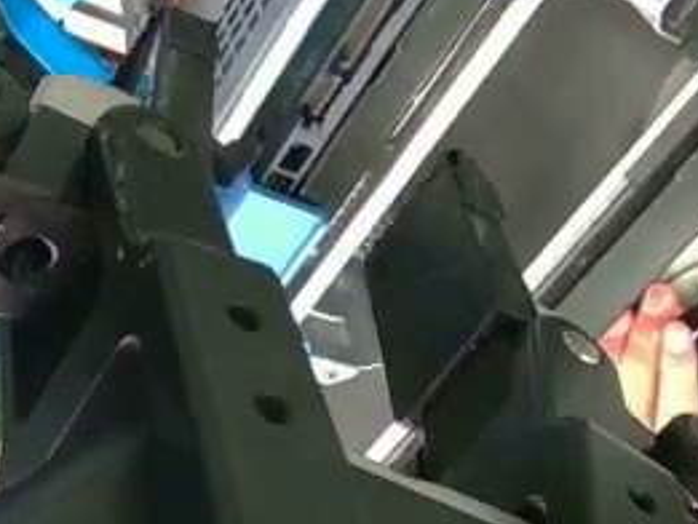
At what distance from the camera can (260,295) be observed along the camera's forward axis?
0.092m

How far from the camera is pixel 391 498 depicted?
89mm

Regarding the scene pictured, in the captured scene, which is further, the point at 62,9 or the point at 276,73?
the point at 62,9

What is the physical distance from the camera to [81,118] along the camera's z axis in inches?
4.49

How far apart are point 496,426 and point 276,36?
5.20 inches

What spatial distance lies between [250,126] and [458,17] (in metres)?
0.053

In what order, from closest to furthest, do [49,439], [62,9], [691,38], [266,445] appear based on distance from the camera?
[266,445] < [49,439] < [691,38] < [62,9]

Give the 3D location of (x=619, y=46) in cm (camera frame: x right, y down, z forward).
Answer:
(6.9, -5.5, 27.7)

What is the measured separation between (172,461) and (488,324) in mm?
61

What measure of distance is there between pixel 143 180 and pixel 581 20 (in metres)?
0.212

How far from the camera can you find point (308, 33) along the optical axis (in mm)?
233

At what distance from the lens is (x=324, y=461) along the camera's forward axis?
7.8 centimetres

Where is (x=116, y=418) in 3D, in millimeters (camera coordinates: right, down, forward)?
(-20, 14, 92)

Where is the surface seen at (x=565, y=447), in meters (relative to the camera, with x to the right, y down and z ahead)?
(0.020, 0.017, 0.101)

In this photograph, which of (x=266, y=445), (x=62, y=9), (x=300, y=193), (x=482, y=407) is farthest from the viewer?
(x=62, y=9)

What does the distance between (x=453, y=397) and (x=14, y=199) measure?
0.057 m

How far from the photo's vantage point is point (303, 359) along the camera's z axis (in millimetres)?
87

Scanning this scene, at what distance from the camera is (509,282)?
13.5 cm

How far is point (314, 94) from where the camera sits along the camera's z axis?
9.09 inches

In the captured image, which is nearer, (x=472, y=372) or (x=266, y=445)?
(x=266, y=445)

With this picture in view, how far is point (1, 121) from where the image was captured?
10.2cm

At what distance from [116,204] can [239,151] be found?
0.461 feet
